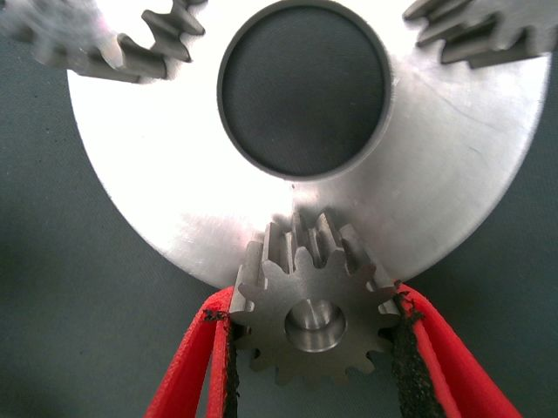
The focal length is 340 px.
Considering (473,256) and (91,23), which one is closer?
(91,23)

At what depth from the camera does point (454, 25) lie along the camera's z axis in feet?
0.258

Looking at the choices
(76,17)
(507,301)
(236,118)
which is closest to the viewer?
(76,17)

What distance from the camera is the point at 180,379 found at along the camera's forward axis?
0.213ft

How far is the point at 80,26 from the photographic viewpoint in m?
0.069

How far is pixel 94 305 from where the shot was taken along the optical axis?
0.455ft

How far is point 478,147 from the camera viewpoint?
0.331 ft

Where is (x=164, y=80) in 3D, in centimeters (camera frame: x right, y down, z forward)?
(-3.5, -3.6, 9.8)

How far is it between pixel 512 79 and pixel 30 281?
0.615ft

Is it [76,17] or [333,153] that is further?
[333,153]

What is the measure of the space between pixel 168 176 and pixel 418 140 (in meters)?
0.079

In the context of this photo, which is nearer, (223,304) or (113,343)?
(223,304)

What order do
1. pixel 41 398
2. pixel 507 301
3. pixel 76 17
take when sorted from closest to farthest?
1. pixel 76 17
2. pixel 507 301
3. pixel 41 398

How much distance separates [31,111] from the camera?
0.112 metres

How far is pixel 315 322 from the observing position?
0.290ft

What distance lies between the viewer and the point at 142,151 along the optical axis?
0.107 metres

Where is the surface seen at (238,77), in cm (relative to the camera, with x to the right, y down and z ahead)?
(-1.4, -3.9, 10.3)

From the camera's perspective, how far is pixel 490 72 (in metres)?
0.094

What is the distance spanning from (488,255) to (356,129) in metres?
0.070

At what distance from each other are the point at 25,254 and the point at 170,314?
6.2 centimetres

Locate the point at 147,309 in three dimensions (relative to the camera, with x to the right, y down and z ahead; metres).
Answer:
(-0.057, 0.044, 0.138)

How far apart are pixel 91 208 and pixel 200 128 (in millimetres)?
56

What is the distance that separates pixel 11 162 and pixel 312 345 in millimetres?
122
